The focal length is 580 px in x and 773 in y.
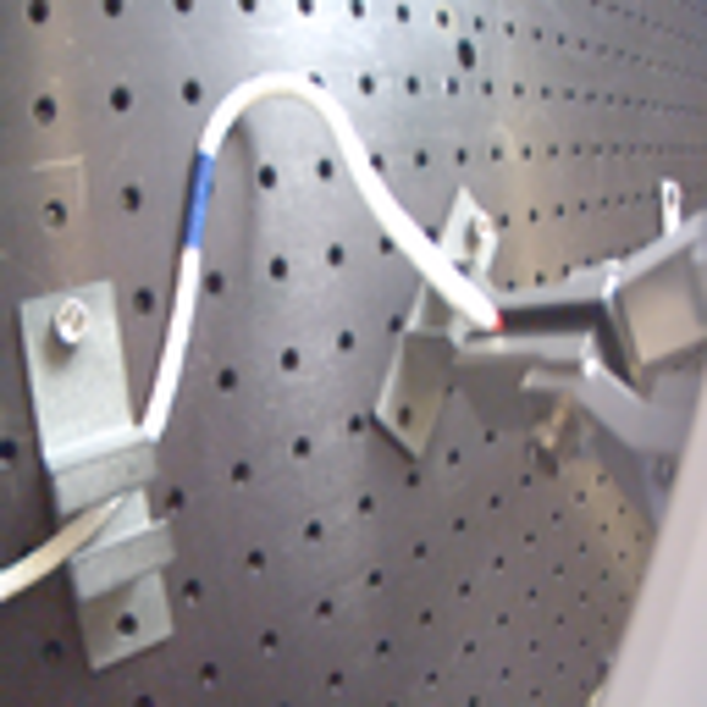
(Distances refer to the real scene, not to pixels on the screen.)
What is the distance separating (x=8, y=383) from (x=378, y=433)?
5.58 inches

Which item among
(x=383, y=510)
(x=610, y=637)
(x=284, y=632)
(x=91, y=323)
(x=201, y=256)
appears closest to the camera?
(x=91, y=323)

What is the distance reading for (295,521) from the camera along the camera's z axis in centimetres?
21.3

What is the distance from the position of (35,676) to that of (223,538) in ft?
0.25

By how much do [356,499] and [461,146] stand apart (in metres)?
0.13

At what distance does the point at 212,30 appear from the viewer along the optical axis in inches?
7.46

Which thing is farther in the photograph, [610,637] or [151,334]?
[610,637]

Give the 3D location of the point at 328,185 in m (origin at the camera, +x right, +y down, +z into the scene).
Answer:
(-0.012, -0.050, 0.219)

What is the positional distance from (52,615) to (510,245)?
23.7 cm

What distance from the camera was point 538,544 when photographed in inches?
11.93

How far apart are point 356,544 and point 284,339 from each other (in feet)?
0.23

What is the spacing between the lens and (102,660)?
0.17 meters

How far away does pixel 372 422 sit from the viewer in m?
0.24

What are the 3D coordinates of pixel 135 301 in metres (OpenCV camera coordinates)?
(-0.076, -0.015, 0.188)

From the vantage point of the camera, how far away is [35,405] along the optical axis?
154mm

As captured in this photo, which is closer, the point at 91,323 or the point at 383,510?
the point at 91,323

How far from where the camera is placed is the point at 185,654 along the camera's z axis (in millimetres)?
188

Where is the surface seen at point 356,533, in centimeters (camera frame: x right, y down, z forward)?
(-0.1, 5.3, 23.0)

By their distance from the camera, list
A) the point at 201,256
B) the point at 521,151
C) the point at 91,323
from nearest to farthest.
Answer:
the point at 91,323, the point at 201,256, the point at 521,151

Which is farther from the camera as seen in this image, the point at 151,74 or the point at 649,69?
the point at 649,69

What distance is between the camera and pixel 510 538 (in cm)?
28.8

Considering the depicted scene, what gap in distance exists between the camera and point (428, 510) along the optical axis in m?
0.25

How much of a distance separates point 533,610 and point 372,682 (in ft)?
0.37
